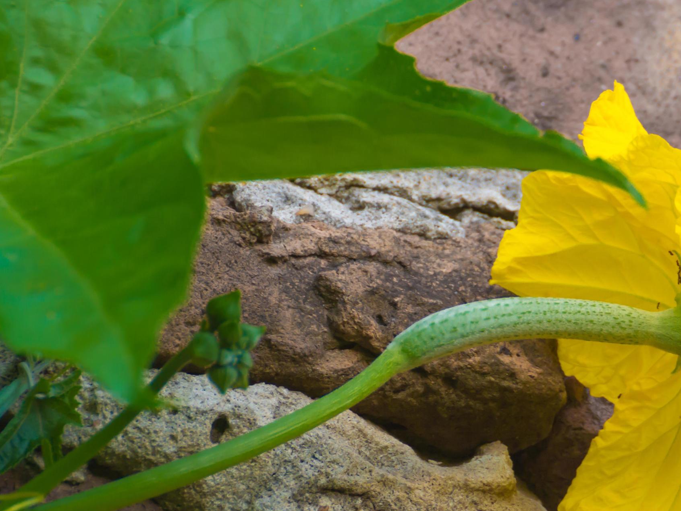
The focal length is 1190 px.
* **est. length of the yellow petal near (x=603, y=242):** 6 cm.
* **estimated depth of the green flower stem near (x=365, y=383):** 20 cm.
